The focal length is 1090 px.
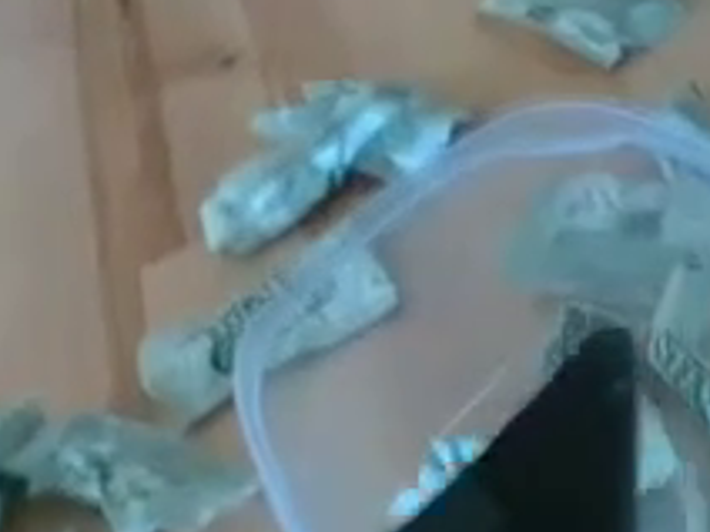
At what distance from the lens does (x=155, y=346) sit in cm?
27.0

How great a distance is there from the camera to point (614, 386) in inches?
3.51

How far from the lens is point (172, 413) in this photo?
259mm

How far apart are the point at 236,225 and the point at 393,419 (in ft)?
0.251

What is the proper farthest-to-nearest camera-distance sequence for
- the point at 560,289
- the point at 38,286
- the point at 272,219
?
the point at 38,286
the point at 272,219
the point at 560,289

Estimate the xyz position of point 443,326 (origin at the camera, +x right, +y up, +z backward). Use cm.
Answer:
(2.0, -1.3, -24.3)

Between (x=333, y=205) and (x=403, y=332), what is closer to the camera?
(x=403, y=332)

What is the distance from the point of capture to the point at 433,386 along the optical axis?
23.3cm

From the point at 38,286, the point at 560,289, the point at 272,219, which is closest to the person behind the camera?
the point at 560,289

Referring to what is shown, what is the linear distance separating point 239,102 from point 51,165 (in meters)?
0.059

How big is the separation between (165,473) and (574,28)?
0.148 meters

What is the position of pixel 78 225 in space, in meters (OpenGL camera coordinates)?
(-0.073, 0.012, -0.319)

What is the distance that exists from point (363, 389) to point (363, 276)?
0.029 meters

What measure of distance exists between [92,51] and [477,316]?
194 mm

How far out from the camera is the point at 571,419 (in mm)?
83

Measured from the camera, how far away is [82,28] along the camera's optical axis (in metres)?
0.389

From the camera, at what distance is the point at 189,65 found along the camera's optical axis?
1.147 ft

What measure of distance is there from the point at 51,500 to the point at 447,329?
92mm

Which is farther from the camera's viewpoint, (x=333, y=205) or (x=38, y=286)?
(x=38, y=286)

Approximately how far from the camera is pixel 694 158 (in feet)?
0.761

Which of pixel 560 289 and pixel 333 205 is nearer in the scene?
pixel 560 289

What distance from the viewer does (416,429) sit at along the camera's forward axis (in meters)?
0.228

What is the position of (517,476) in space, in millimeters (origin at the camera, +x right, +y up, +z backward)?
(11, -14, -74)
